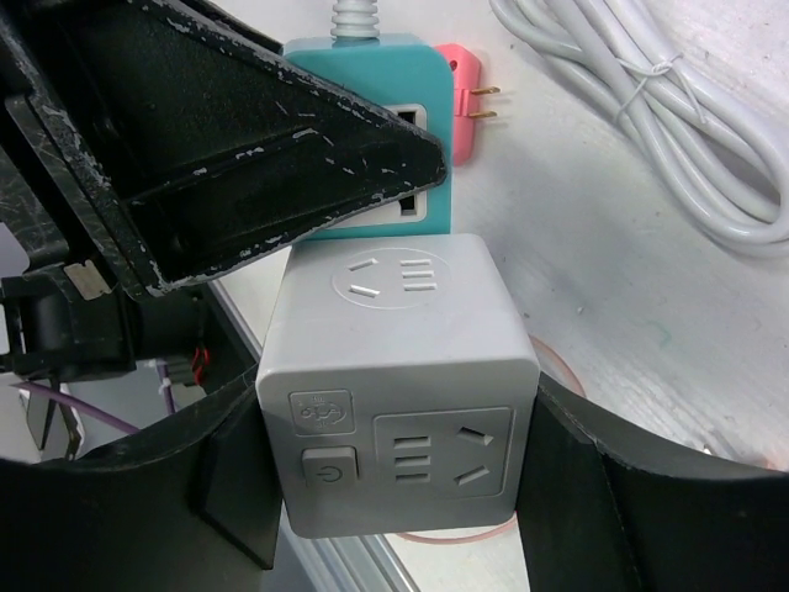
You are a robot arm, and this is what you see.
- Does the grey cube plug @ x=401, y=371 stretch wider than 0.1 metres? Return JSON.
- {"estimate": false}
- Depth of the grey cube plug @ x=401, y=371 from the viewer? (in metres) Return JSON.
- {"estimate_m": 0.098}
